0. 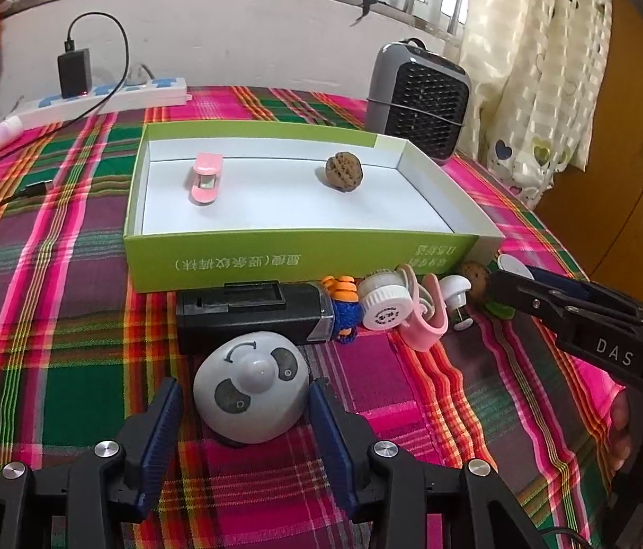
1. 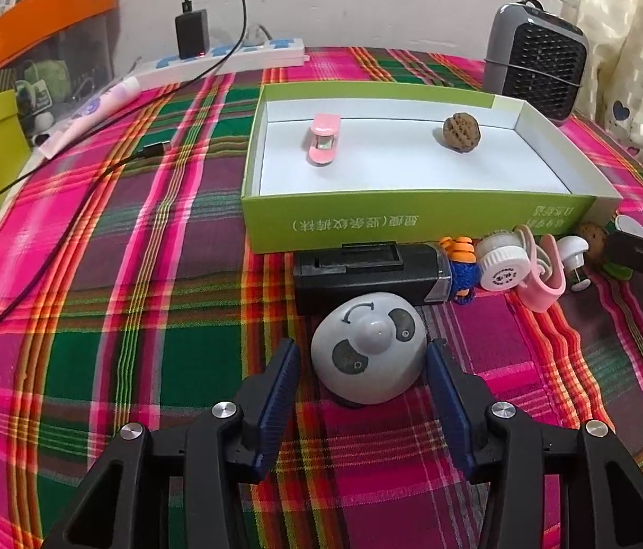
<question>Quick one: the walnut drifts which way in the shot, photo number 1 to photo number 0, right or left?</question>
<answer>left</answer>
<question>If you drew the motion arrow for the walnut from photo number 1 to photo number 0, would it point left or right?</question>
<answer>left</answer>
